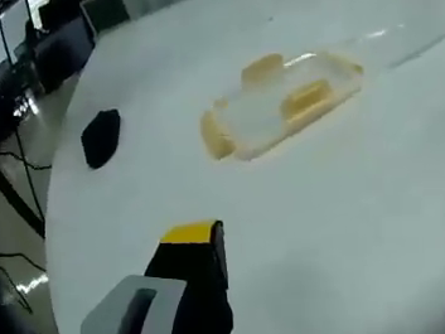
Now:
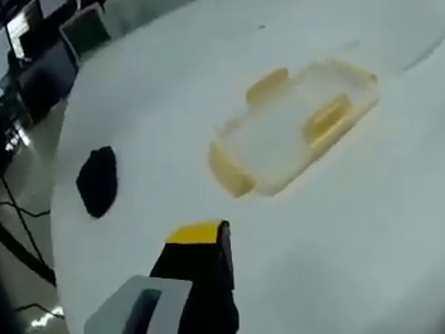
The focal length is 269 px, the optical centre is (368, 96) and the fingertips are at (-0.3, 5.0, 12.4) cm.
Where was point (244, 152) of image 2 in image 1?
[232, 122]
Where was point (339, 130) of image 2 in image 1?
[319, 110]
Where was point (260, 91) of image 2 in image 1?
[254, 72]
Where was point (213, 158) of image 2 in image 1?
[205, 124]
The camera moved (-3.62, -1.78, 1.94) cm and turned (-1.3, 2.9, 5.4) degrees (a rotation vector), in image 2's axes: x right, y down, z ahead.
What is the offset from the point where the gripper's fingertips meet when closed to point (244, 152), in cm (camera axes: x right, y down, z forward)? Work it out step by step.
Same point in image 1: (232, 122)
Lens distortion: too large to triangulate
Depth by eye ~ 23.8 cm
Right of the camera ~ -12.1 cm
Down from the camera ~ 5.4 cm
Offset = (right, down, depth) - fingertips = (-12.1, 5.4, 23.8) - (-0.3, 5.0, 12.4) = (-11.8, 0.4, 11.4) cm
Between the fingers? no
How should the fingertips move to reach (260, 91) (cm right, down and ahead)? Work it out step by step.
Same point in image 1: (254, 72)
Lens distortion: too large to triangulate
Depth by eye ~ 27.4 cm
Right of the camera ~ -11.7 cm
Down from the camera ~ -0.6 cm
Offset = (right, down, depth) - fingertips = (-11.7, -0.6, 27.4) - (-0.3, 5.0, 12.4) = (-11.4, -5.6, 15.0) cm
Between the fingers? no
